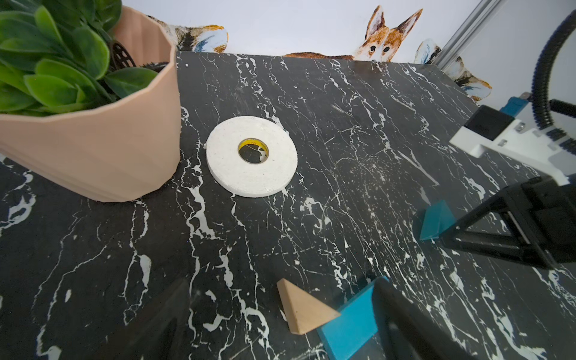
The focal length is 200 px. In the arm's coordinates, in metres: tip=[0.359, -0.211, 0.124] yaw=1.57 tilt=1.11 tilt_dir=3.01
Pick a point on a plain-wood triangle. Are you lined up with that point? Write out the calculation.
Plain-wood triangle: pixel (304, 308)
Where the gripper would land if it went straight down: (251, 309)
Gap right in the picture ~ 0.040 m
Gap up in the picture ~ 0.000 m
Picture right, in the arm's axes = (cos(yaw), sin(yaw)) = (cos(1.57), sin(1.57)) = (0.001, 1.000)
Picture up, in the arm's axes = (-sin(yaw), cos(yaw)) = (-1.000, 0.001)
Move = gap right * picture right + gap up * picture up = 0.040 * (0.001, 1.000) + 0.000 * (-1.000, 0.001) = (0.000, 0.040) m
Goal = tip + move = (0.359, -0.211) + (0.000, 0.040) = (0.359, -0.171) m
Length of the move = sqrt(0.000**2 + 0.040**2) = 0.040 m
Lined up (within 0.02 m)? 0.040 >= 0.02, so no
